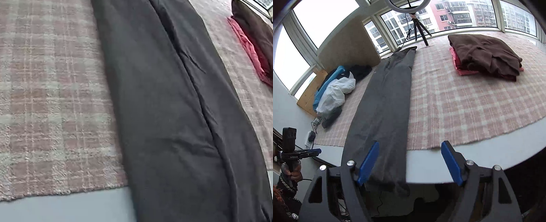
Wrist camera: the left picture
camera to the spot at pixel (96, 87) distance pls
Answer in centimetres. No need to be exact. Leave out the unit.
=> 26
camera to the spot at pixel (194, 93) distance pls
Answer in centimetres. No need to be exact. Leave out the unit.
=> 32
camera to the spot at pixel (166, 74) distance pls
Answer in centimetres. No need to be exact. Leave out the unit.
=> 32
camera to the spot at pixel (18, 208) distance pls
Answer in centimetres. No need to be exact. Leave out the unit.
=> 16
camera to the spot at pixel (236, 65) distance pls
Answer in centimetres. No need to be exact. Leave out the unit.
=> 48
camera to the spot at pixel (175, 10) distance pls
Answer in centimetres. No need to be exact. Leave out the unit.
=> 43
